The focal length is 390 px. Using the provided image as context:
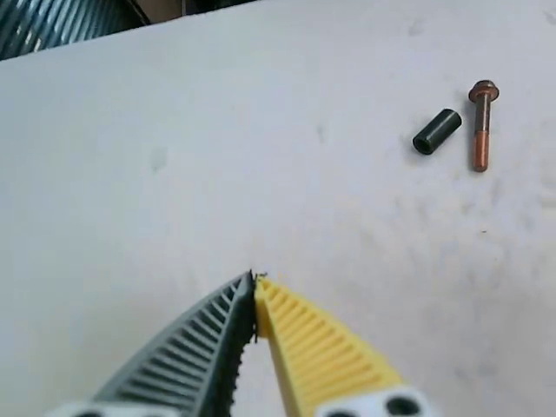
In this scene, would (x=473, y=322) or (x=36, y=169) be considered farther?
(x=36, y=169)

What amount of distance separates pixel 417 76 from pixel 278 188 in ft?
0.502

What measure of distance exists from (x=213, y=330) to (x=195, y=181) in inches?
9.64

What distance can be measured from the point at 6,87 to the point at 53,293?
1.081 ft

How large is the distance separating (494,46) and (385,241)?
19.7 cm

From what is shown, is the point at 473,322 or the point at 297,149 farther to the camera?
the point at 297,149

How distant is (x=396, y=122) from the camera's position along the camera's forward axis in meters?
0.314

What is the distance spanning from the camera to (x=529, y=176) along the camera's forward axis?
0.263m

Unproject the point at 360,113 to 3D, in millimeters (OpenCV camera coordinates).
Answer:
(67, -81, 326)

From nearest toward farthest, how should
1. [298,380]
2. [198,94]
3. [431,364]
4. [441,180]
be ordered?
[298,380] → [431,364] → [441,180] → [198,94]

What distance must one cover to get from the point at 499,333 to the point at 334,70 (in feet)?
0.820

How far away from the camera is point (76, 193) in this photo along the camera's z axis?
1.225 ft

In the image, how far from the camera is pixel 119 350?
0.909ft

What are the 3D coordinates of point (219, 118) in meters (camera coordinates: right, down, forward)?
(-0.056, -0.085, 0.363)

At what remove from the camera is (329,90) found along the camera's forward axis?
1.139ft

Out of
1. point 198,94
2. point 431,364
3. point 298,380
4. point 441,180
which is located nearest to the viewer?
point 298,380

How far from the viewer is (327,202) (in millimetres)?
288

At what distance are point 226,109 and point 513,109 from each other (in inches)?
9.31

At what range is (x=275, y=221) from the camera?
0.959 ft

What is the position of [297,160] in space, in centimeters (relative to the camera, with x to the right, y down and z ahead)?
(1.5, -4.1, 31.4)

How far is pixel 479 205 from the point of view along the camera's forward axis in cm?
26.3

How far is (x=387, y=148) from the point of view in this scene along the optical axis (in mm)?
303
